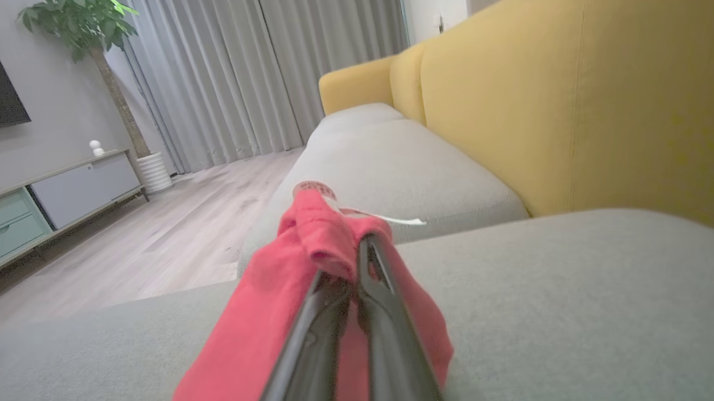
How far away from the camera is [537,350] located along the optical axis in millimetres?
215

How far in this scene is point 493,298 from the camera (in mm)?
272

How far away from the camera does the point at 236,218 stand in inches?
71.04

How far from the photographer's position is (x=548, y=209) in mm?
543

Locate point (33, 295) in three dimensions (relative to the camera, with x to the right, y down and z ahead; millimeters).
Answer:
(-1611, 469, 1448)

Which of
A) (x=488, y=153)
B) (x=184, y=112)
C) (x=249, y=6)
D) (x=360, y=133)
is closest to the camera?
(x=488, y=153)

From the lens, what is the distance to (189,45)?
3.317m

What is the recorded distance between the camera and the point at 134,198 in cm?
296.5

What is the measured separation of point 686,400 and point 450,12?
207.3 cm

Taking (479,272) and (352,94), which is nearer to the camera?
(479,272)

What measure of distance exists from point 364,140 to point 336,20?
269.7cm

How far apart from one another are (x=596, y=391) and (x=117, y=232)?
2654 millimetres

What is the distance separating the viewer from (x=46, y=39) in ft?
8.002

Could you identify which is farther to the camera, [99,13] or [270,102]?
[270,102]

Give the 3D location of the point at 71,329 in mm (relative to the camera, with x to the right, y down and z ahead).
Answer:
(-379, 170, 388)

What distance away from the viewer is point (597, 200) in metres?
0.488

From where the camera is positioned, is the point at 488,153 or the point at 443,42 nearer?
the point at 488,153

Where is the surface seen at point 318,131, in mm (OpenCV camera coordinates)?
(-237, -421, 1960)

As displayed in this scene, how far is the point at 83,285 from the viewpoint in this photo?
142.9cm

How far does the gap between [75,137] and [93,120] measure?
0.282 metres

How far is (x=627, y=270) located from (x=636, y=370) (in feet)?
0.381

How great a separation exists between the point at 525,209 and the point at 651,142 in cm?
19.9

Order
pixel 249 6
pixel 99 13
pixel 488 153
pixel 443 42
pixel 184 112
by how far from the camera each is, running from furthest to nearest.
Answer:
pixel 184 112, pixel 249 6, pixel 99 13, pixel 443 42, pixel 488 153
